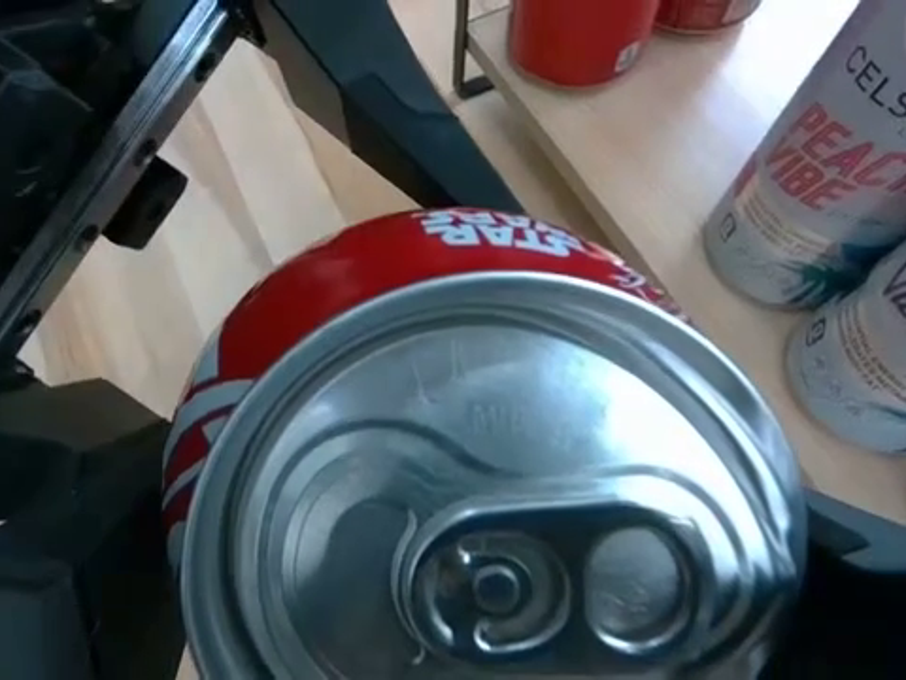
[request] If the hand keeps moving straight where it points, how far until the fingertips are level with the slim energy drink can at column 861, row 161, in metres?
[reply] 0.078 m
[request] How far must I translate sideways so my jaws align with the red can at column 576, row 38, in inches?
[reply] right 3.0 in
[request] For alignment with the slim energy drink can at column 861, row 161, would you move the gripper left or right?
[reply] right
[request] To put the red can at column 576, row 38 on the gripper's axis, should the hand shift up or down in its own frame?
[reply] up
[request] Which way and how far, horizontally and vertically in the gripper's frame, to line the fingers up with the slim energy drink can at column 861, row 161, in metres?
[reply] right 0.125 m, up 0.042 m
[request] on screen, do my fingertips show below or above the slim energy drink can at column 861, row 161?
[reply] below
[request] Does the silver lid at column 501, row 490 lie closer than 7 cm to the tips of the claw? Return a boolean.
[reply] true
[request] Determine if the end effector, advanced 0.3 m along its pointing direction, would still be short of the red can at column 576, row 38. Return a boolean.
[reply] false
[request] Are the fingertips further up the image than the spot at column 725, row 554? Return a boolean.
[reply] true
